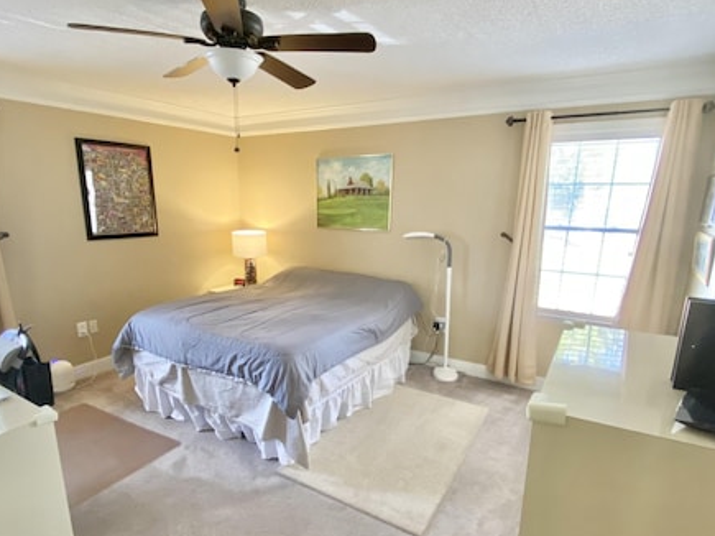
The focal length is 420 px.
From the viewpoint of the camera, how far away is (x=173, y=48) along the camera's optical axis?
2563 mm

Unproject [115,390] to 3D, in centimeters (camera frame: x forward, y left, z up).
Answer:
(325, 197, -101)

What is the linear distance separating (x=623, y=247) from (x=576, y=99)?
1.11 meters

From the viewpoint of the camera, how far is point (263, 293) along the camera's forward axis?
367 cm

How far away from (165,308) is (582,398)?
2734mm

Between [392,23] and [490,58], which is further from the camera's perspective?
[490,58]

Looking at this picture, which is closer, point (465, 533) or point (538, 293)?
point (465, 533)

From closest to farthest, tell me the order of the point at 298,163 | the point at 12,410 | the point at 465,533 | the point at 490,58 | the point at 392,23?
the point at 12,410, the point at 465,533, the point at 392,23, the point at 490,58, the point at 298,163

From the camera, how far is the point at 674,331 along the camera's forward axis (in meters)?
3.10

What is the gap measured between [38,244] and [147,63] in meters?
1.63

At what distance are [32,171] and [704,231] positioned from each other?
15.0 feet

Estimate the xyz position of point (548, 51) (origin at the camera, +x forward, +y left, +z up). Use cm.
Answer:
(272, -111, 125)

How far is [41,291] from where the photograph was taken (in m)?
3.20

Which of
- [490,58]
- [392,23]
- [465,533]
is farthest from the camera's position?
[490,58]

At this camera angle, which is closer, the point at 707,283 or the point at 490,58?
the point at 707,283

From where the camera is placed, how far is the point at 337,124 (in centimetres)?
422

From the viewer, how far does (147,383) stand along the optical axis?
2.88m

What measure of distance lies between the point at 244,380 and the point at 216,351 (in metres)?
0.25

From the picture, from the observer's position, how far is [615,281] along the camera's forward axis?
329cm

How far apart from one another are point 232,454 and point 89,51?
257cm

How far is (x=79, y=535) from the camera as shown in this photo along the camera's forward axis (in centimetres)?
178

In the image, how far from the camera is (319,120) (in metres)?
4.28

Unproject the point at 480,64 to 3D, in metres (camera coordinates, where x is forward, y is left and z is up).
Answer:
(2.98, -0.79, 1.29)
